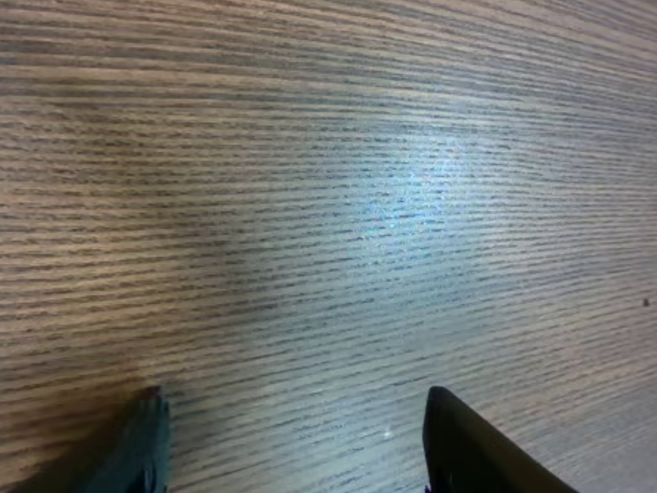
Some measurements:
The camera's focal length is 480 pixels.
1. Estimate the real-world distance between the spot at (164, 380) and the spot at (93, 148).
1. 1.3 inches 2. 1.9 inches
2.
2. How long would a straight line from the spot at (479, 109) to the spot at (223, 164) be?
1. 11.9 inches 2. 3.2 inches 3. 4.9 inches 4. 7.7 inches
2.
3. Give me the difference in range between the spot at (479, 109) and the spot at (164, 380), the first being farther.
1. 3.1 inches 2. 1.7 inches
2.
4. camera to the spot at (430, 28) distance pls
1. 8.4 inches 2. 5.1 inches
2.
